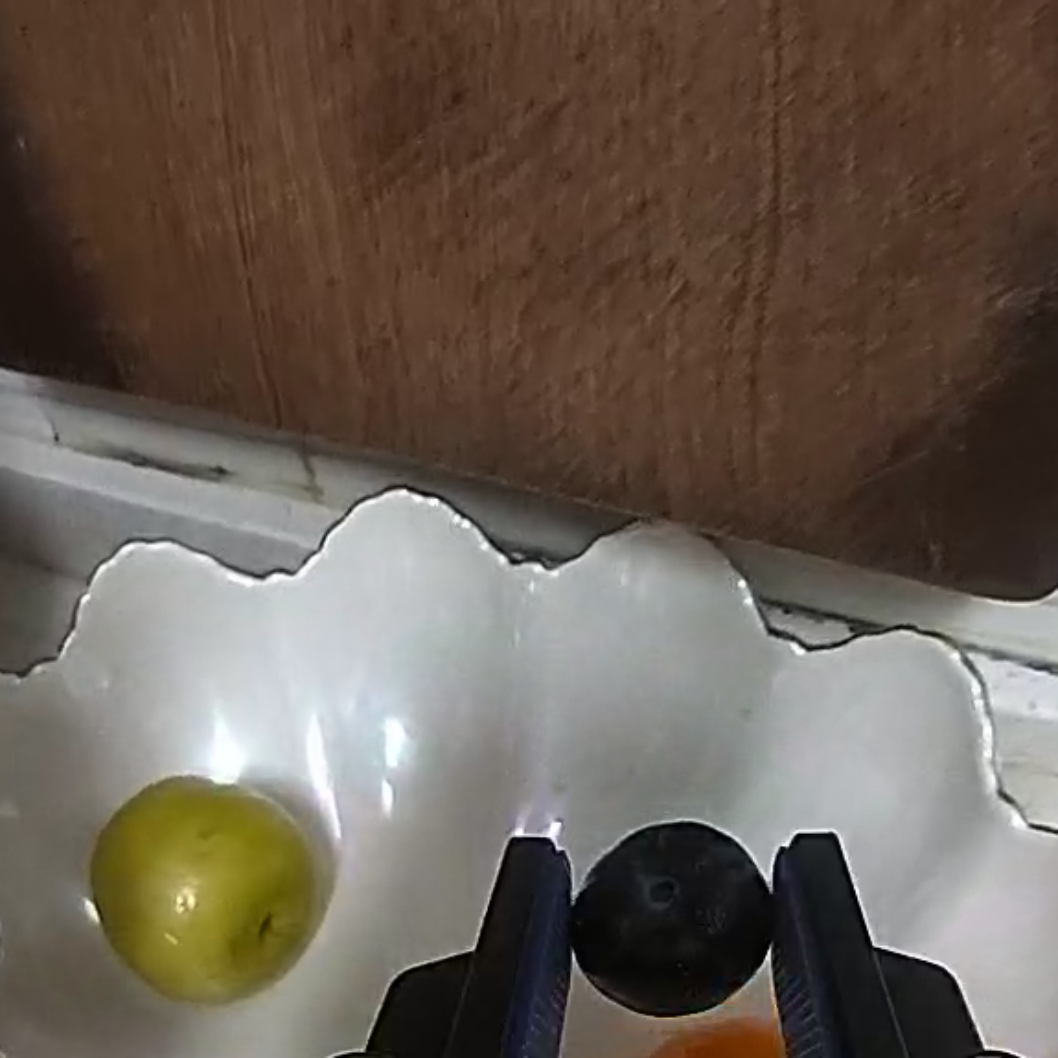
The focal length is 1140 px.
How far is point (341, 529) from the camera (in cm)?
24.6
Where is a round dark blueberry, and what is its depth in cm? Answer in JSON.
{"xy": [674, 919], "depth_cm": 11.5}
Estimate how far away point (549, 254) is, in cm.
18.0
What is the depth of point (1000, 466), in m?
0.174
